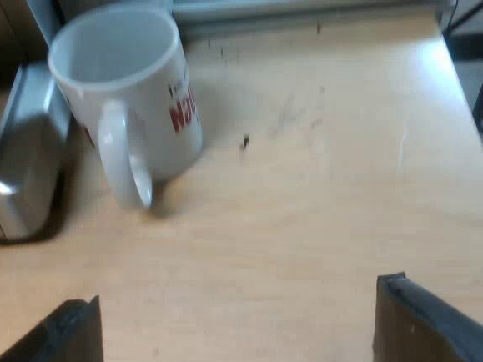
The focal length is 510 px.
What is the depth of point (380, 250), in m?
0.312
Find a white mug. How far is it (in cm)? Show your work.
Location: (117, 60)
Opposite edges: (84, 126), (188, 73)
Size in pixels = sqrt((188 - 84)^2 + (126 - 73)^2) = 117 px
Actual size: about 7.4 cm
Distance from the camera = focal length * actual size / size in pixels = 510 * 7.4 / 117 = 32.3 cm
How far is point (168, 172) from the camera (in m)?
0.359
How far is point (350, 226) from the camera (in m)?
0.325
